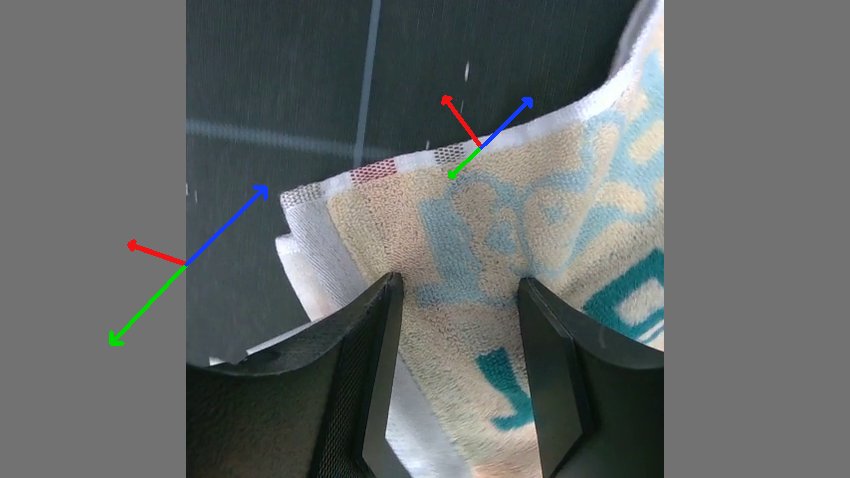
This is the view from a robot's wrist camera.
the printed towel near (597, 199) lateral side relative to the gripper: right
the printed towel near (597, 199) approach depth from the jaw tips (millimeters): 21
